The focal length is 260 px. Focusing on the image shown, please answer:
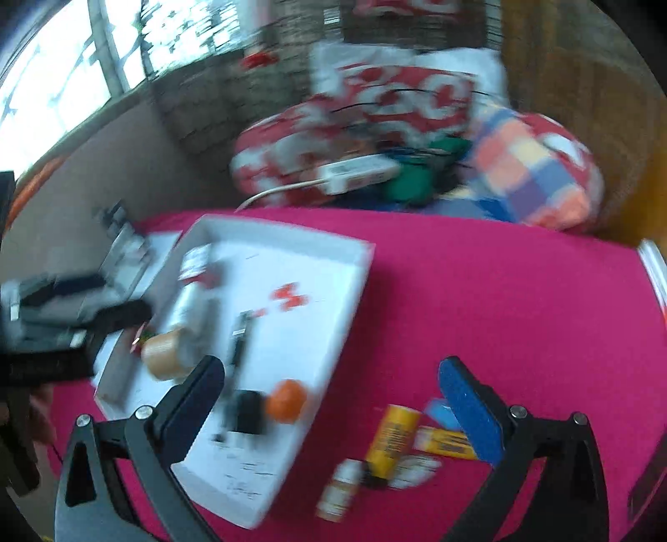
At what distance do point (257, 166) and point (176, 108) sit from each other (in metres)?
0.211

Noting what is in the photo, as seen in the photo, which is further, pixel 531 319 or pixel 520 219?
pixel 520 219

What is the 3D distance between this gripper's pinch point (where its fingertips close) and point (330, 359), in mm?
78

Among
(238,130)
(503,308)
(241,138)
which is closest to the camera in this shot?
(503,308)

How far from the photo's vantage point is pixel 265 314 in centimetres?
27.3

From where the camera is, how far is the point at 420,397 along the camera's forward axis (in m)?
0.206

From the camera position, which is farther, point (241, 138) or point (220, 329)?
point (241, 138)

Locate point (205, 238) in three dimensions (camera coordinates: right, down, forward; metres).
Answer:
(-0.187, -0.063, 0.342)

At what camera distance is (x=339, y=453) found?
186 mm

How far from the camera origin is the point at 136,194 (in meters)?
0.420

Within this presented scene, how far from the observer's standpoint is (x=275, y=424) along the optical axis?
0.204 meters

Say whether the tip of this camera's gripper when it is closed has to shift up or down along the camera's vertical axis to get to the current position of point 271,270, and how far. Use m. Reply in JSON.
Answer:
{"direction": "up", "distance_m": 0.049}

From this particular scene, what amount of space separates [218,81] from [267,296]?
0.500m

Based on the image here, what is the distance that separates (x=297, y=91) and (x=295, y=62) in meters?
0.101

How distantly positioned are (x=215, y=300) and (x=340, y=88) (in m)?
0.615

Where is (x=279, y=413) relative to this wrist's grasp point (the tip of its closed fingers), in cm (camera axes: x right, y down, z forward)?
(-4.3, 7.0, 5.5)

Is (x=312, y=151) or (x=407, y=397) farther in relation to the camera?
(x=312, y=151)

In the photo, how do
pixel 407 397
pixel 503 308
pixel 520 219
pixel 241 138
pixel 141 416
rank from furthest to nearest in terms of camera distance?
pixel 241 138 > pixel 520 219 > pixel 503 308 > pixel 407 397 > pixel 141 416

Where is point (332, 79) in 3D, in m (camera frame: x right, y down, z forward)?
(0.001, -0.553, 0.542)

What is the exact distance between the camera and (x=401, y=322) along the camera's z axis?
25.1 cm

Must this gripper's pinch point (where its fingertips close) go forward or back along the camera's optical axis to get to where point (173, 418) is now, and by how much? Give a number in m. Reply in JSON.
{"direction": "back", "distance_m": 0.066}

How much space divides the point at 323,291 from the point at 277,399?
0.131m

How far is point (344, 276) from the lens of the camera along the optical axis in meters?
0.289

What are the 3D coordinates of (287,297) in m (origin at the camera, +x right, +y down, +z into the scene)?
(-0.049, 0.018, 0.283)

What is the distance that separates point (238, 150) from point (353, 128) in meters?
0.279

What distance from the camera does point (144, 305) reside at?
0.396ft

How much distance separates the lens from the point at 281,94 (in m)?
0.540
